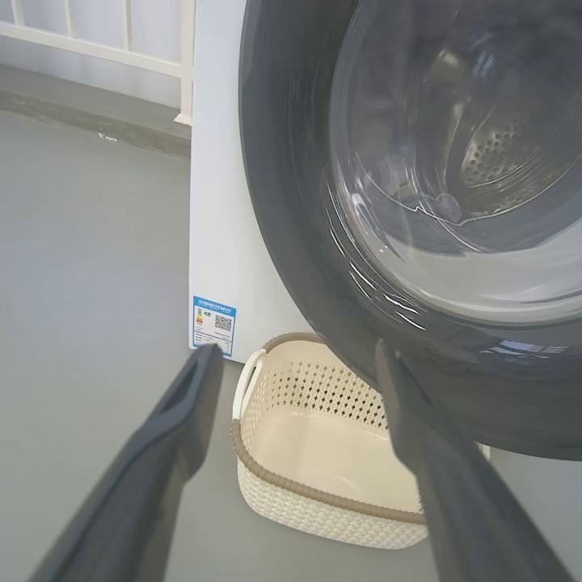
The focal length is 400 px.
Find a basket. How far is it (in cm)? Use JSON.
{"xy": [311, 509], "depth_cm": 38.7}
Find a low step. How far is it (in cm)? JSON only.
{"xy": [44, 102], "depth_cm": 105.5}
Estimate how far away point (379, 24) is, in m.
0.343
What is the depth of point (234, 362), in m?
0.606
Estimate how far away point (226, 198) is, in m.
0.446
